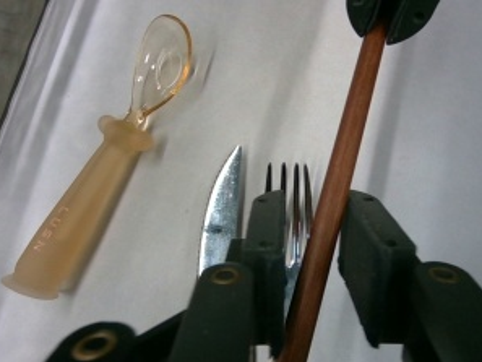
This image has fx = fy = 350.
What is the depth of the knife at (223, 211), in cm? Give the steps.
Real size ~ 1.6 cm
Edges: (206, 209), (242, 215)
Size in the image = sqrt((242 - 206)**2 + (215 - 209)**2) = 36 px
Distance = focal length * real size / size in the image = 350 * 1.6 / 36 = 15.6 cm
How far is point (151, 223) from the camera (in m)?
0.153
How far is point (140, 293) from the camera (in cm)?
14.8
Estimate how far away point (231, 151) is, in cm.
15.8
